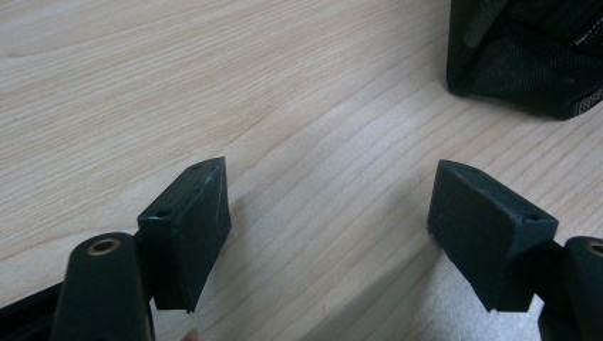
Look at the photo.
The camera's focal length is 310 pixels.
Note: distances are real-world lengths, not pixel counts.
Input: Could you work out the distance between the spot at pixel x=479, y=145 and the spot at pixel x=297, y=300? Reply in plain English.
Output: Roughly 89mm in a straight line.
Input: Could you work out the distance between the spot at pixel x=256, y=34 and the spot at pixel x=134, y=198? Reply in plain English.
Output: Roughly 92mm in a straight line.
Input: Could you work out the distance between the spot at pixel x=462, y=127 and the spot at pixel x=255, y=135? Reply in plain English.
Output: Roughly 82mm in a straight line.
